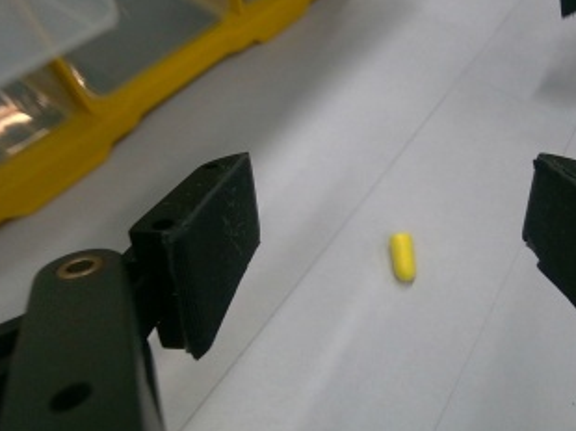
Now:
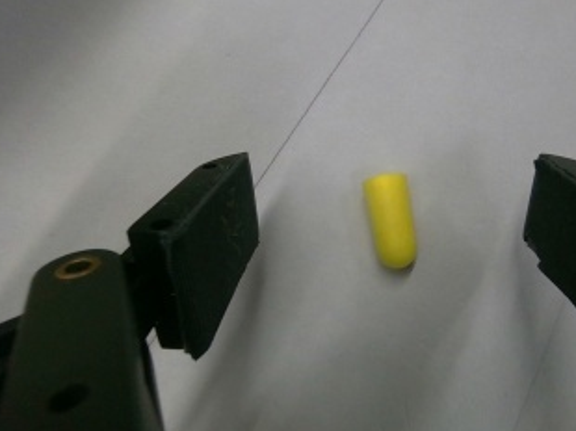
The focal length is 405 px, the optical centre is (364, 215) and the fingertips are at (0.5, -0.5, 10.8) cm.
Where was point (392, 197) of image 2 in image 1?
[405, 243]
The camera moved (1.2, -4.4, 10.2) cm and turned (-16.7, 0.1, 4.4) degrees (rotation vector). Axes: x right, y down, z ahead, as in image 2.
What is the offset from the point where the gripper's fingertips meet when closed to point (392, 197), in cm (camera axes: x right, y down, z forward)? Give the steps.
Match in image 1: (405, 243)
Lens distortion: small
Without the rotation = (405, 243) rotated by (16.7, -0.1, -4.4) degrees = (403, 120)
Disparity in y = 120 - 197 = -77 px
Pixels from centre = 120 - 215 = -95 px
Depth = (focal length · move down - pixels from centre · move ahead) / disparity = (405 · (-4.4) - (-95) · 10.2) / (-77) = (-1782 - (-969)) / (-77) = -813 / (-77) = 10.6 cm
Right of the camera = (x - centre x) · depth / focal length = (392 - 364) · 10.6 / 405 = 0.7 cm
Down from the camera = (y - centre y) · depth / focal length = (197 - 215) · 10.6 / 405 = -0.5 cm
Offset = (right, down, depth) - fingertips = (0.7, -0.5, 10.6) - (0.5, -0.5, 10.8) = (0.2, 0.0, -0.2) cm
Would closing now pinch that exact spot? yes
